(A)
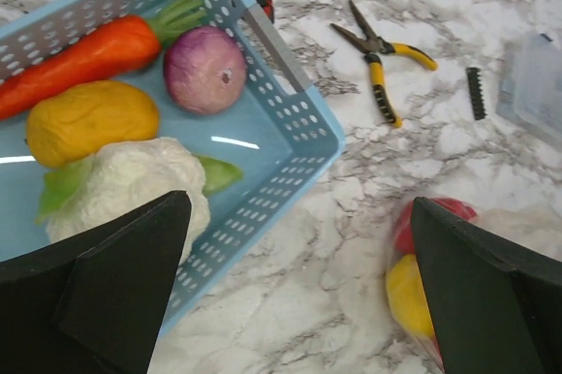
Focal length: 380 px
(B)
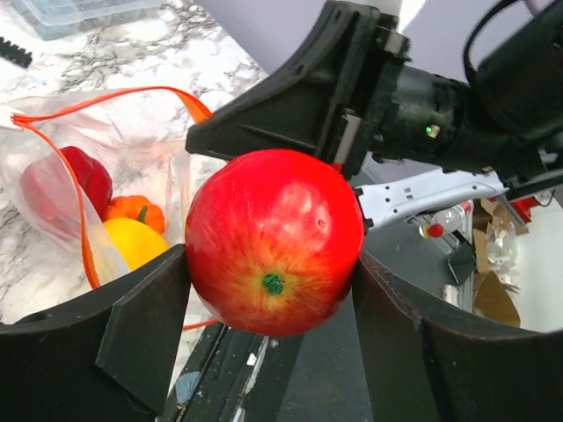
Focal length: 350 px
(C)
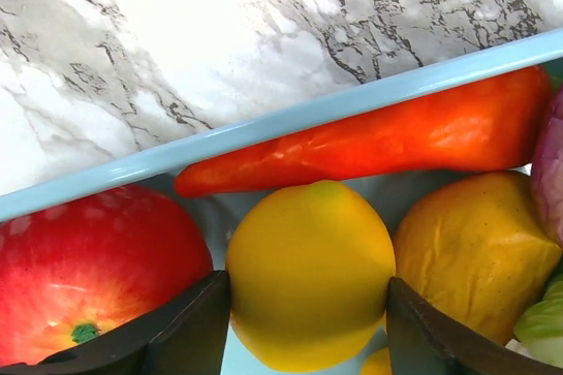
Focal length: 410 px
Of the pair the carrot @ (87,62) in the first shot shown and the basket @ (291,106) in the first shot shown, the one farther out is the basket.
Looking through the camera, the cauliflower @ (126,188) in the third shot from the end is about 246mm away.
